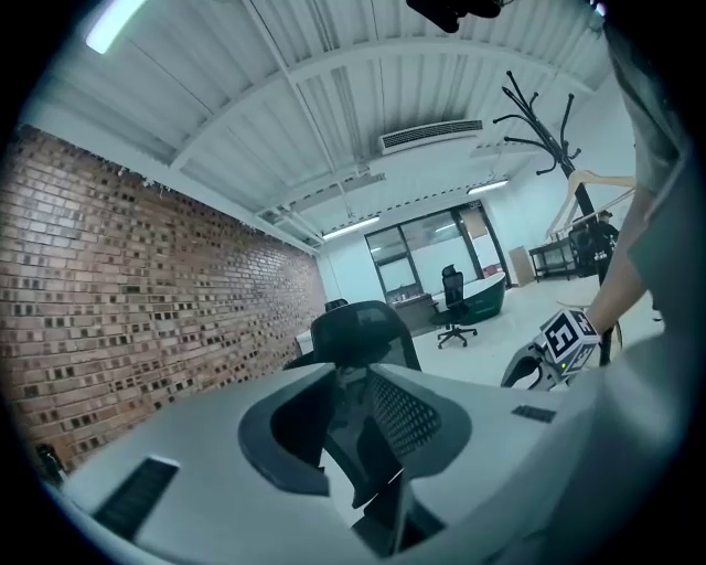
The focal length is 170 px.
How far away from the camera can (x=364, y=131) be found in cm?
245.9

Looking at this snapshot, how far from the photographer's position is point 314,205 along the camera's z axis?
3865 mm

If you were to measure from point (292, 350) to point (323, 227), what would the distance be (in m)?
4.107

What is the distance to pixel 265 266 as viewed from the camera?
3263mm

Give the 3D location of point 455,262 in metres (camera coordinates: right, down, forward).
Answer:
(3.879, -0.677, 6.129)

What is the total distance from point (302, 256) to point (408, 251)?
3.953 metres

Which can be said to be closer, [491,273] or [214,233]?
[214,233]

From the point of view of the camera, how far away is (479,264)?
19.457 feet

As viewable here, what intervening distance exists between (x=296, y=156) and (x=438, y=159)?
289.2cm

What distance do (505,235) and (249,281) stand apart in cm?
851.5

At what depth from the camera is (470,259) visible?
603.5 cm

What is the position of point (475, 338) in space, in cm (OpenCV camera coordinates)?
(269.6, 134.1, 325.5)

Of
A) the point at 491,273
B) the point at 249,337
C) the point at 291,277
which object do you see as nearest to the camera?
the point at 249,337

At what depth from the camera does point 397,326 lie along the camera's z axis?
831 mm

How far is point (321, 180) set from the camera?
10.014 ft

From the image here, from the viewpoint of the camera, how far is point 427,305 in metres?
4.704

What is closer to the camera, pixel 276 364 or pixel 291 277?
pixel 276 364
